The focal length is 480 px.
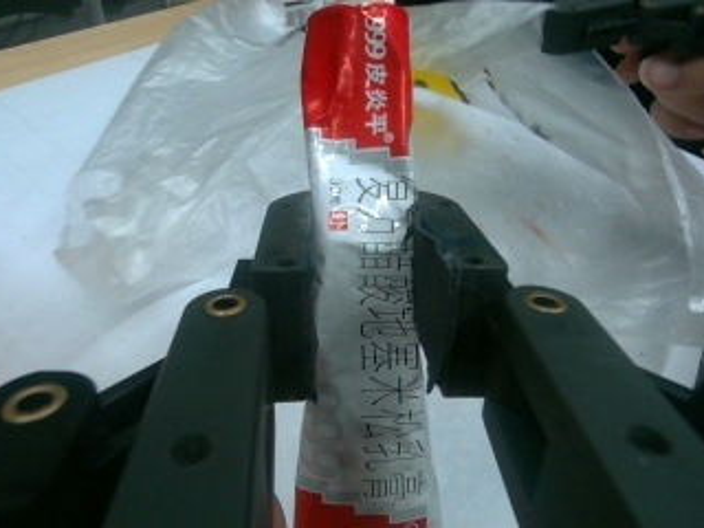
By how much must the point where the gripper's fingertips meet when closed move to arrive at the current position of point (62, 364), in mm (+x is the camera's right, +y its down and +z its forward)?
(-137, 52, 111)

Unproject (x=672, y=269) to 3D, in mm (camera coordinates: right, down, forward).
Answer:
(219, 4, 333)

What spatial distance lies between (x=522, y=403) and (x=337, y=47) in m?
0.078

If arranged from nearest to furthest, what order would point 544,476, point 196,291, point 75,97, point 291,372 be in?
1. point 544,476
2. point 291,372
3. point 196,291
4. point 75,97

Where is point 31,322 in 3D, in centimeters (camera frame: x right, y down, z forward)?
(-15.9, 2.9, 23.0)

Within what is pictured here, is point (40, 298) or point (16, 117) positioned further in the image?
point (16, 117)

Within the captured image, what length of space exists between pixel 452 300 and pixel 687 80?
249 mm

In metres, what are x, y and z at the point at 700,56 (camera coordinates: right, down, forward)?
(0.174, -0.104, 0.243)

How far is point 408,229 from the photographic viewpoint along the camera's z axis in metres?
0.101

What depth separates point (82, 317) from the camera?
9.34 inches

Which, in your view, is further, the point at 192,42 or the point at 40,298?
the point at 192,42

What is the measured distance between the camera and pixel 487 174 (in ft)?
1.246

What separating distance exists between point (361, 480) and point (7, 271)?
239 millimetres

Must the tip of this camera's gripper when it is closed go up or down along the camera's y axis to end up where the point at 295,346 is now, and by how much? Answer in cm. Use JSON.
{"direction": "down", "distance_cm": 1.9}

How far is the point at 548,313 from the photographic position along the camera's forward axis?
0.075 metres

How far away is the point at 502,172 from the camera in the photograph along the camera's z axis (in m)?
0.386

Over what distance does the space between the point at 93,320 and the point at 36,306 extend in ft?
0.099

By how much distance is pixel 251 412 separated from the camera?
0.185 feet

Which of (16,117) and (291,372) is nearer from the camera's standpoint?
(291,372)

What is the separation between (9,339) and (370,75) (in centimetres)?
22.0

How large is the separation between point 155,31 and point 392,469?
0.512 meters

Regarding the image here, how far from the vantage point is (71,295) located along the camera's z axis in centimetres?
24.4

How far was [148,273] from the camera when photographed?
10.28 inches

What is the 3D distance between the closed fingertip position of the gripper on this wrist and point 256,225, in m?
0.202

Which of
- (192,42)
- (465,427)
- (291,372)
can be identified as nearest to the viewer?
(291,372)

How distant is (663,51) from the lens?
25.1 cm

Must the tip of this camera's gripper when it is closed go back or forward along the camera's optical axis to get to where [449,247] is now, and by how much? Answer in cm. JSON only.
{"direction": "back", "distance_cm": 2.1}
